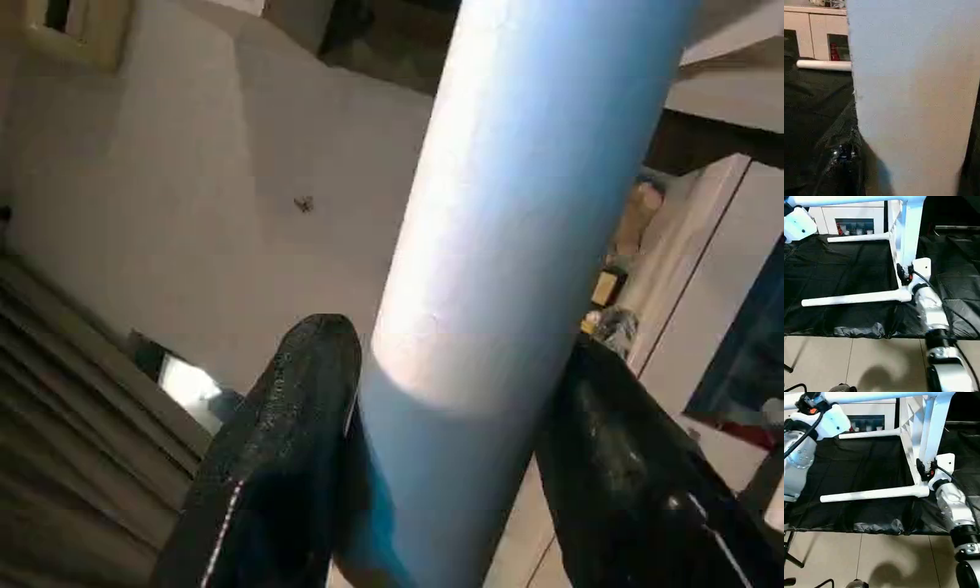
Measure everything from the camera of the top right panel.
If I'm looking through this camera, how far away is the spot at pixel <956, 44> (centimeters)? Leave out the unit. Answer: 6.3
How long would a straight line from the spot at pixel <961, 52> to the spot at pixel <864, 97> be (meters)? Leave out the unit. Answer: 0.039
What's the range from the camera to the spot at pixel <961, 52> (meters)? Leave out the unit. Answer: 0.064
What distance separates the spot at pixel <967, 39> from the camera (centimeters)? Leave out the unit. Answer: 6.2
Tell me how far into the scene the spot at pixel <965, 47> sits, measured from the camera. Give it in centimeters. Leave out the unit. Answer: 6.3
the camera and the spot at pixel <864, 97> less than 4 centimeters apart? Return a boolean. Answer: false
